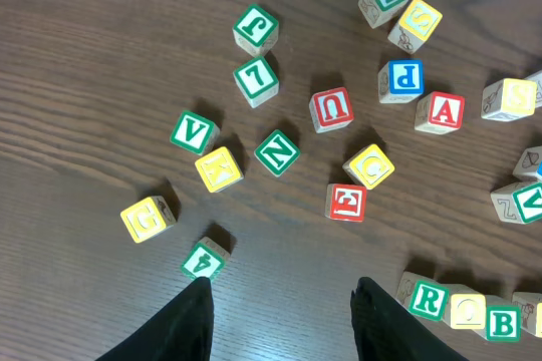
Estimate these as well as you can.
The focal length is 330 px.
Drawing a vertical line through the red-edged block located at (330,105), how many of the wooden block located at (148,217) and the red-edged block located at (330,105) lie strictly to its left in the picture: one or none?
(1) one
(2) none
1
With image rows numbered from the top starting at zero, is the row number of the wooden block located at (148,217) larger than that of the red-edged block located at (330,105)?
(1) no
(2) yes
2
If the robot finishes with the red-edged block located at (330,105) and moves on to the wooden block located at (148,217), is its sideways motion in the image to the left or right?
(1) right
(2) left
2
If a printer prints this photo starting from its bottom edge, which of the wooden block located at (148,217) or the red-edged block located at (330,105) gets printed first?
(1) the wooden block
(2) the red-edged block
1
